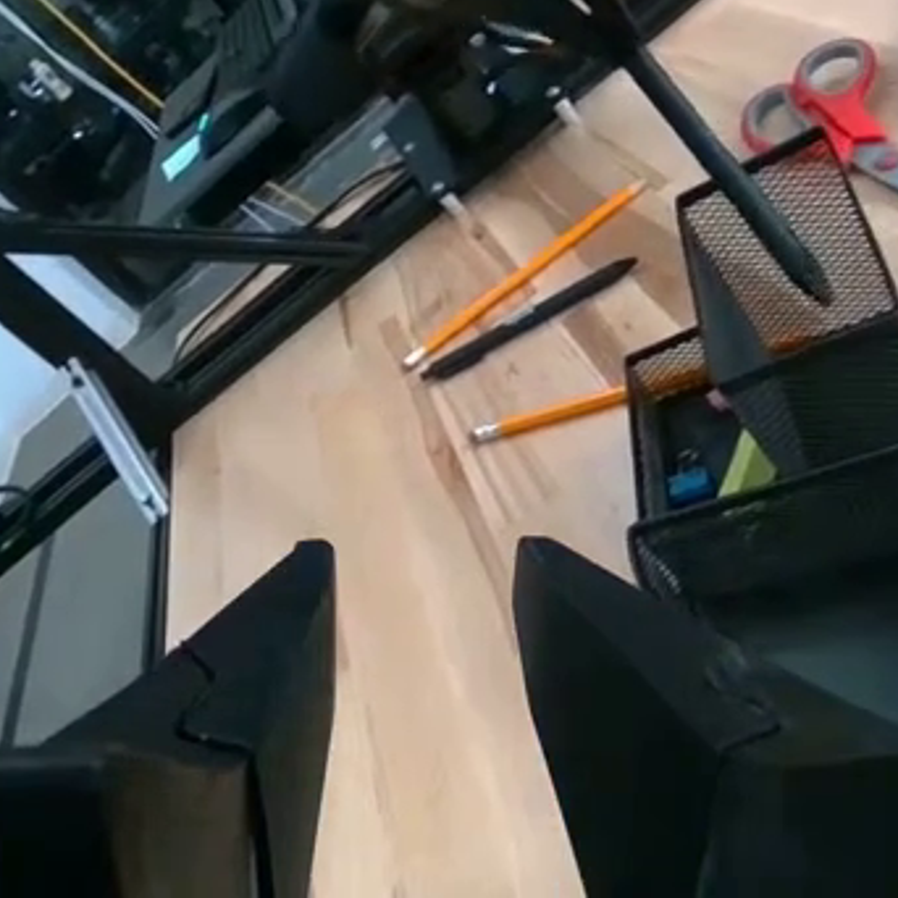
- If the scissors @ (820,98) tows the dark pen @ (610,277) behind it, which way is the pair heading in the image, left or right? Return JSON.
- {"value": "right"}
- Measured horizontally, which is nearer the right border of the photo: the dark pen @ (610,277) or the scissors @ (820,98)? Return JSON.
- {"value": "the scissors"}
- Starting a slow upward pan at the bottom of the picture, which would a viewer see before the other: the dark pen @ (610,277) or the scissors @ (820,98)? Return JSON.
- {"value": "the dark pen"}
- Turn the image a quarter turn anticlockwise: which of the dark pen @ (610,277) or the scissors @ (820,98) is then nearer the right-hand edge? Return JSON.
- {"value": "the dark pen"}
